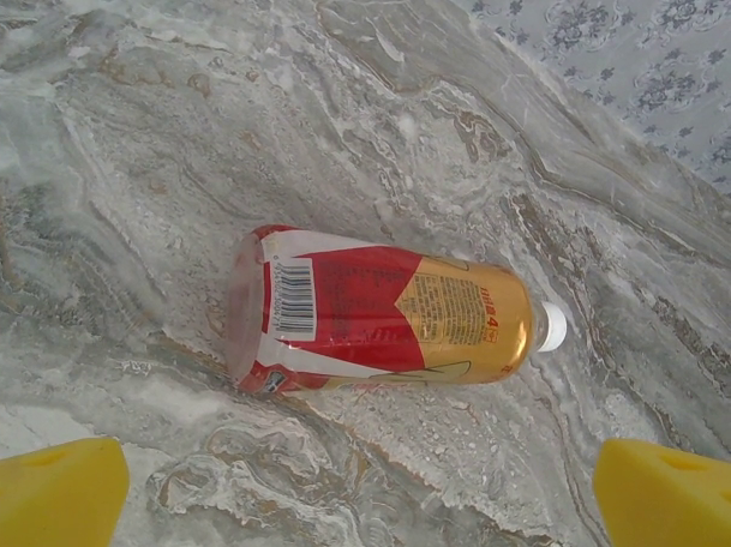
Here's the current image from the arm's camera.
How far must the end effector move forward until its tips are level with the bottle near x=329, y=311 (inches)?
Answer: 3.6
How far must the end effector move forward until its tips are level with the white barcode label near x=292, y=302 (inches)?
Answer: 3.4
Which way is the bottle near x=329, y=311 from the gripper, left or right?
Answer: left
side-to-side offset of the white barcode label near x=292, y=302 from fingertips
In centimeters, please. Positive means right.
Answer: -2.5
